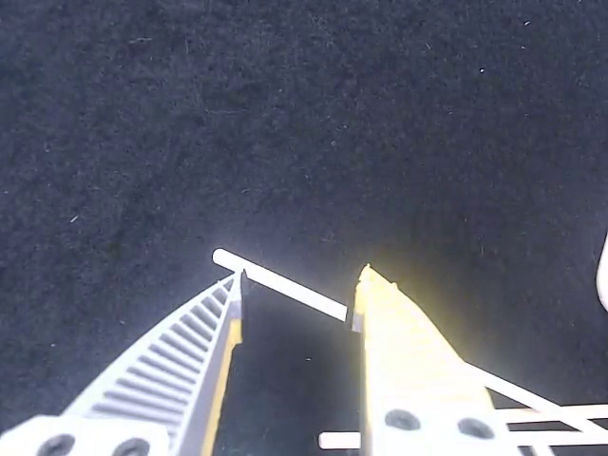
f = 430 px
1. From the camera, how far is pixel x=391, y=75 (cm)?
~19.2 cm.
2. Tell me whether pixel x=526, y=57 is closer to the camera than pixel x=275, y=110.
No.
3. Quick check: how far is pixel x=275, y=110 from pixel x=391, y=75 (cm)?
~5.7 cm.
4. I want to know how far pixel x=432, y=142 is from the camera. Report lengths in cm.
~19.3 cm.
